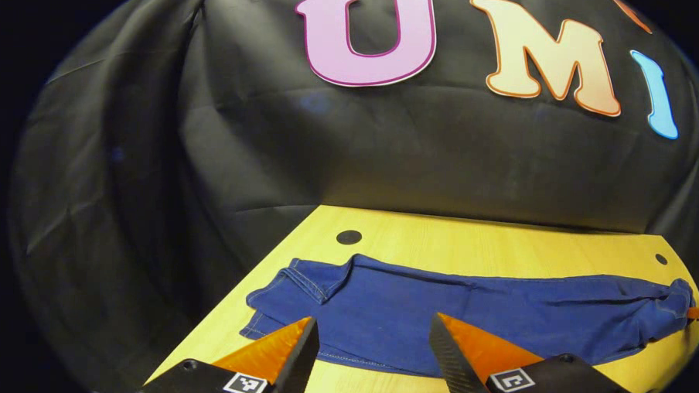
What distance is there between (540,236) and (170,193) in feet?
3.186

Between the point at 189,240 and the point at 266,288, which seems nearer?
the point at 266,288

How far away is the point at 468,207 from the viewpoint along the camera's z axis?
0.499 metres

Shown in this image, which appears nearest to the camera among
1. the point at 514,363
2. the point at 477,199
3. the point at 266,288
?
the point at 514,363

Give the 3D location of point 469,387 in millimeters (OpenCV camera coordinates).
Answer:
(44, 81, 58)

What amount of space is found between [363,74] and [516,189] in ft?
1.355

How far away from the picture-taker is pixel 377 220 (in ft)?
1.859

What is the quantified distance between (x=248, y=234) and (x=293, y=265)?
0.347 m

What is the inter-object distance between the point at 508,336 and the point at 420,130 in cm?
43.0

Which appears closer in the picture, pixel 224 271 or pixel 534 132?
pixel 534 132

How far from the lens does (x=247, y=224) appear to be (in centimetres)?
69.1

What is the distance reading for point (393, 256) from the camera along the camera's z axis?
0.433 metres

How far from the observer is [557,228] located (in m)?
0.441

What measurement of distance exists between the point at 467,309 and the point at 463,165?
31.2 centimetres

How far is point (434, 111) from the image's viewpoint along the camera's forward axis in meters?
0.427

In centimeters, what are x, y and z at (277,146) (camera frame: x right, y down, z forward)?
(-18.1, -14.3, 58.9)

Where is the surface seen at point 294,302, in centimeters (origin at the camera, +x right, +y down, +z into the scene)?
(-8.8, 18.0, 34.0)

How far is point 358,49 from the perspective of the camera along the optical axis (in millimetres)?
413

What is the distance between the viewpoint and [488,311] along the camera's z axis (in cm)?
27.5

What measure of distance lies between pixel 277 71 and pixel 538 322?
2.410 feet

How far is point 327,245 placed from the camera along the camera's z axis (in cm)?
48.7

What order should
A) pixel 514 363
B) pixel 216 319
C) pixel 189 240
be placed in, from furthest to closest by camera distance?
pixel 189 240
pixel 216 319
pixel 514 363

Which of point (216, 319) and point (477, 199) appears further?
point (477, 199)
